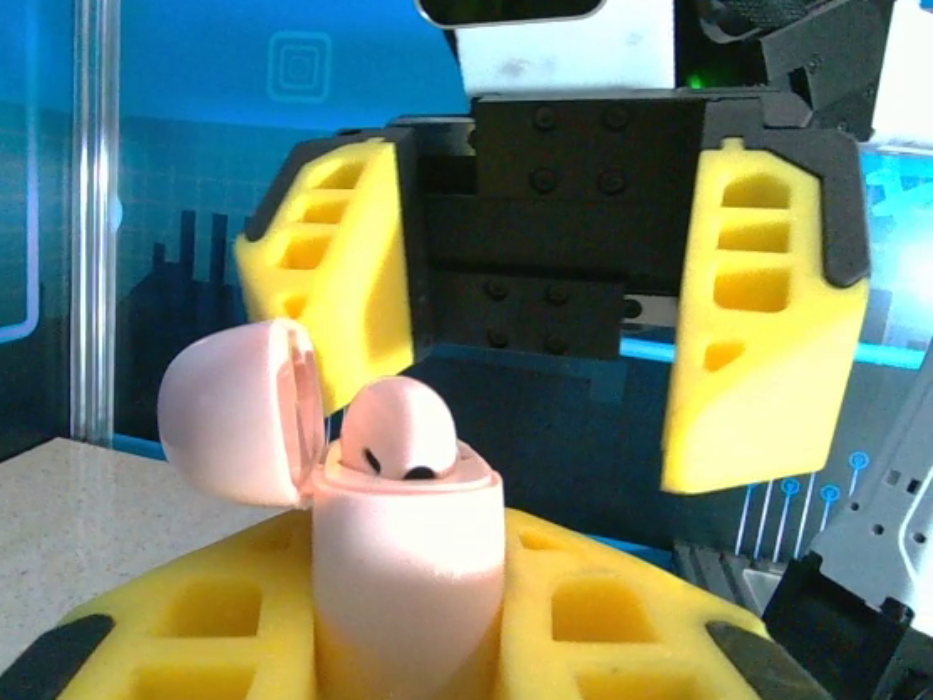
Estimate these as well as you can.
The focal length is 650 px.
Jaw opening for the earbud? In cm, please. Answer in a sentence.
I'd put it at 1.2 cm.
How far into the scene is the earbud, counting from the camera? In cm, please. Answer in a sentence.
The camera is 6.6 cm from the earbud.
